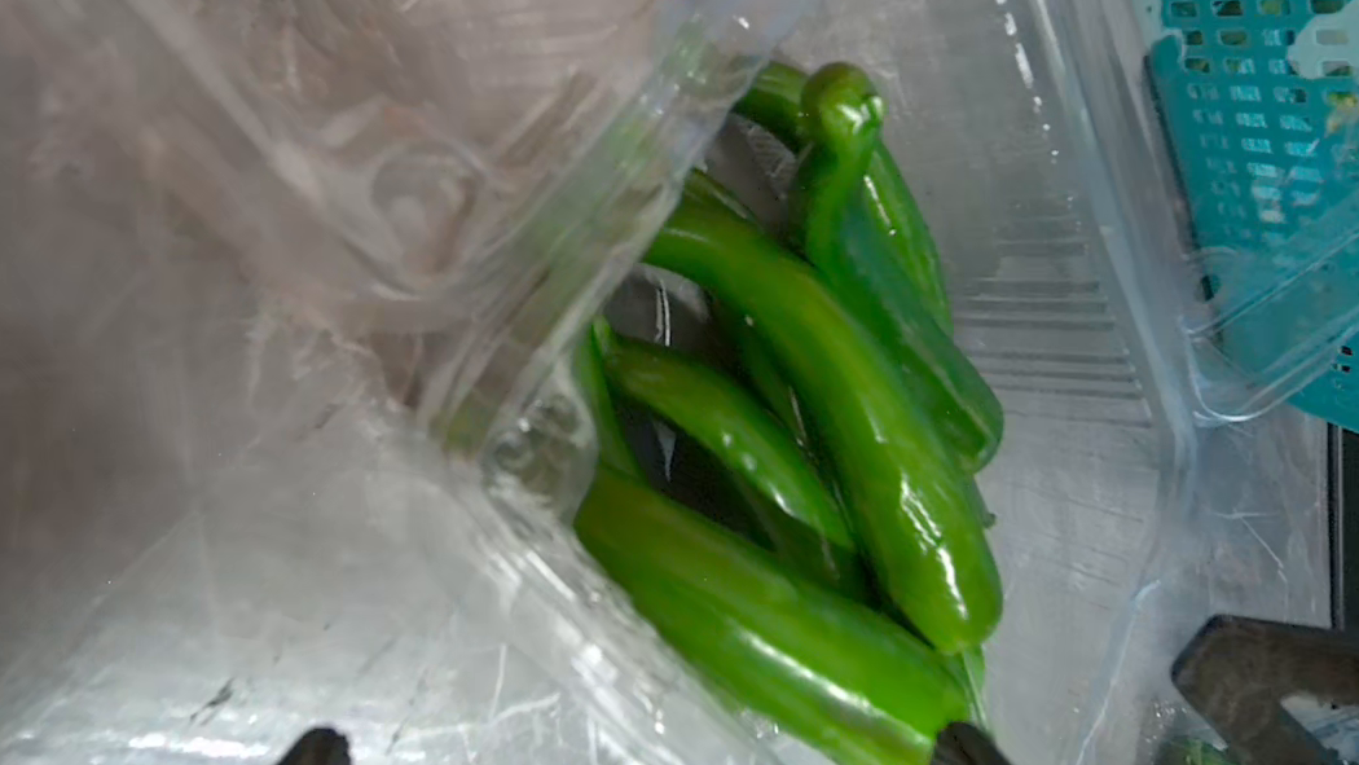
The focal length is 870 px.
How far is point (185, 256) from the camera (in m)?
0.118
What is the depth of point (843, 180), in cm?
15.2
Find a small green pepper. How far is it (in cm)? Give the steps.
Location: (808, 658)
Opposite edges: (722, 693), (792, 575)
Size in the image = sqrt((792 - 722)**2 + (693 - 575)**2) = 137 px
Real size ~ 2.0 cm
Distance = focal length * real size / size in the image = 870 * 2.0 / 137 = 12.7 cm
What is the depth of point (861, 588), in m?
0.151
